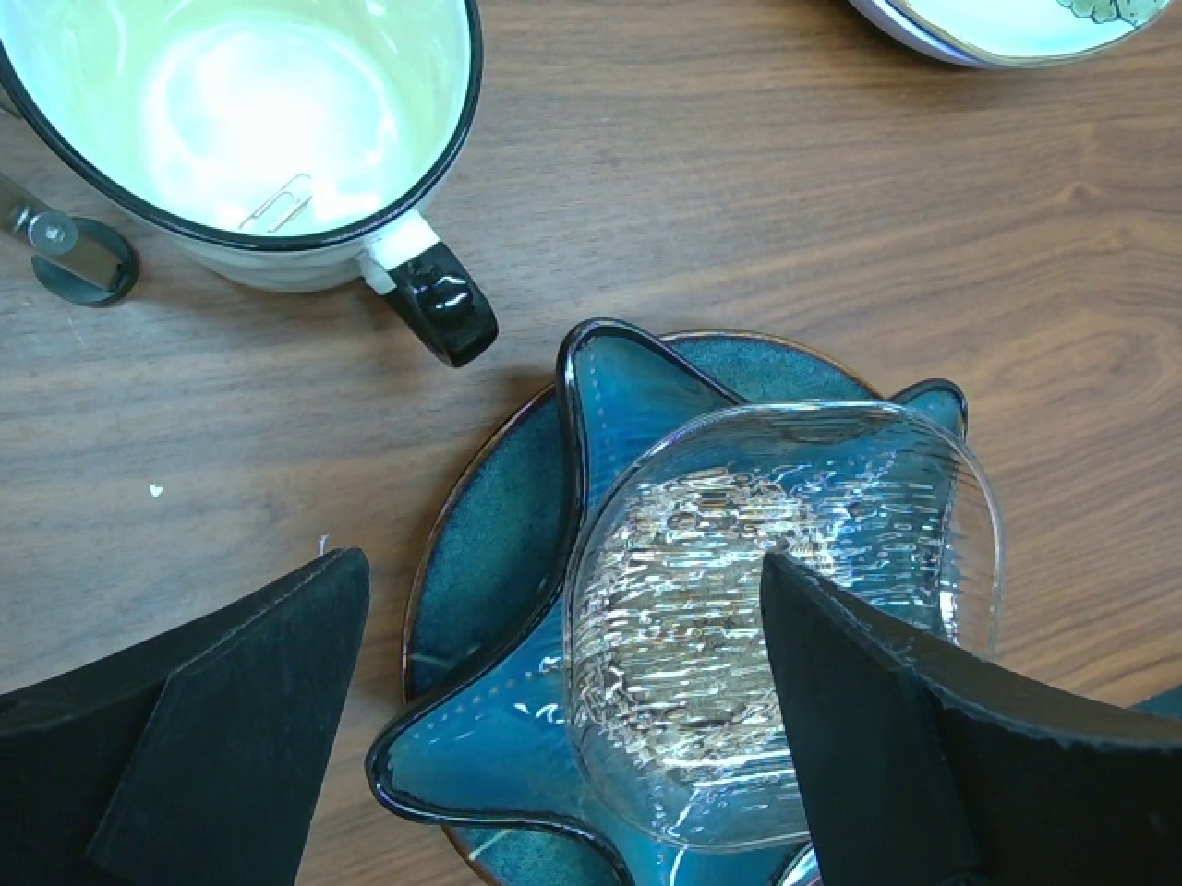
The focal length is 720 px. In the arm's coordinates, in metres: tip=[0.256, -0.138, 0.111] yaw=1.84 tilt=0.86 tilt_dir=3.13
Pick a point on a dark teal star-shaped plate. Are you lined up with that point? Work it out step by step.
Dark teal star-shaped plate: pixel (499, 554)
Spot straight below the gripper: (496, 522)
Offset right in the picture ~ 0.000 m
Offset up in the picture ~ -0.009 m
Picture right, in the arm's axes = (cos(yaw), sin(yaw)) = (cos(1.84), sin(1.84)) = (-0.266, 0.964)
Picture up, in the arm's axes = (-sin(yaw), cos(yaw)) = (-0.964, -0.266)
Move = offset right * picture right + offset up * picture up = 0.000 * (-0.266, 0.964) + (-0.009) * (-0.964, -0.266) = (0.009, 0.002) m
Goal = tip + move = (0.256, -0.138) + (0.009, 0.002) = (0.265, -0.136) m
Length of the move = sqrt(0.009**2 + 0.002**2) = 0.009 m
Lined up (within 0.02 m)? 0.009 < 0.02, so yes
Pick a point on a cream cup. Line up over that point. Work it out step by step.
Cream cup: pixel (241, 128)
Spot straight below the gripper: (496, 522)
Offset right in the picture ~ -0.072 m
Offset up in the picture ~ 0.115 m
Picture right, in the arm's axes = (cos(yaw), sin(yaw)) = (cos(1.84), sin(1.84)) = (-0.266, 0.964)
Picture up, in the arm's axes = (-sin(yaw), cos(yaw)) = (-0.964, -0.266)
Move = offset right * picture right + offset up * picture up = -0.072 * (-0.266, 0.964) + 0.115 * (-0.964, -0.266) = (-0.092, -0.100) m
Goal = tip + move = (0.256, -0.138) + (-0.092, -0.100) = (0.164, -0.238) m
Length of the move = sqrt((-0.092)**2 + (-0.100)**2) = 0.136 m
Lined up before the move (within 0.02 m)? 0.136 >= 0.02, so no
